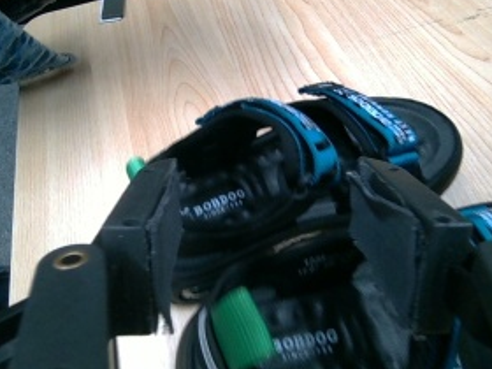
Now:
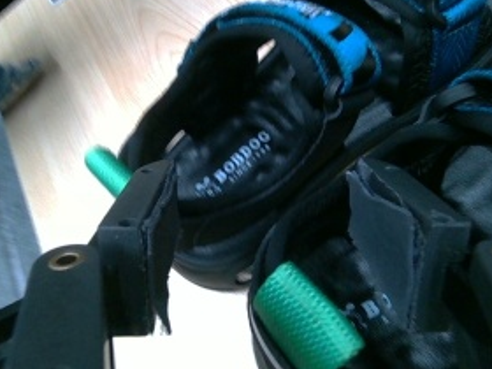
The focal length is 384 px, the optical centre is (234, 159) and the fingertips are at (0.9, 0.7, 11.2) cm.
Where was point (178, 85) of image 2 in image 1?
[198, 134]
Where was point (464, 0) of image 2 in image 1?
[403, 155]
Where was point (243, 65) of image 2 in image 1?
[244, 137]
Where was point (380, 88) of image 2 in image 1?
[334, 191]
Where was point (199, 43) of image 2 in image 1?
[223, 111]
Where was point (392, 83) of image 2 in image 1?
[343, 190]
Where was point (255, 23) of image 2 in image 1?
[269, 116]
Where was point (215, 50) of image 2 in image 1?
[232, 120]
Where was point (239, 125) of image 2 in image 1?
[225, 178]
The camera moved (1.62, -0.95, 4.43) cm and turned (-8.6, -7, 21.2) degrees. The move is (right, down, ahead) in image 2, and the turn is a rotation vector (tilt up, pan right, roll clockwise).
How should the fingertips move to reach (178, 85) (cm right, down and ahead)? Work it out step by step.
In image 1: (198, 134)
Lens distortion: small
Without the rotation = (198, 134) rotated by (8.6, 7, -21.2) degrees = (226, 83)
Shift in x = 226 − 178 = 48 px
Pixels from centre = 226 − 234 = -8 px
Depth = (focal length × move right − pixels from centre × move ahead) ÷ shift = (384 × 1.62 − (-8) × 4.43) ÷ 48 = (622.08 − (-35.44)) ÷ 48 = 657.52 ÷ 48 = 13.7 cm
Right of the camera = (x − centre x) × depth ÷ focal length = (178 − 234) × 13.7 ÷ 384 = -2.0 cm
Down from the camera = (y − centre y) × depth ÷ focal length = (85 − 159) × 13.7 ÷ 384 = -2.6 cm
Offset = (right, down, depth) − fingertips = (-2.0, -2.6, 13.7) − (0.9, 0.7, 11.2) = (-2.9, -3.3, 2.5) cm
Would closing now pinch that exact spot? no
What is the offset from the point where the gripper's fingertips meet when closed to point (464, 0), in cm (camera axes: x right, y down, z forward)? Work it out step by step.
In image 1: (403, 155)
Lens distortion: small
Without the rotation = (403, 155) rotated by (8.6, 7, -21.2) degrees = (441, 20)
Shift in x = 441 − 464 = -23 px
Pixels from centre = 441 − 234 = 207 px
Depth = (focal length × move right − pixels from centre × move ahead) ÷ shift = (384 × 1.62 − 207 × 4.43) ÷ (-23) = (622.08 − 917.01) ÷ (-23) = -294.93 ÷ (-23) = 12.8 cm
Right of the camera ≈ 7.8 cm
Down from the camera ≈ -5.4 cm
Offset = (right, down, depth) − fingertips = (7.8, -5.4, 12.8) − (0.9, 0.7, 11.2) = (6.9, -6.1, 1.6) cm
Would closing now pinch that exact spot? no
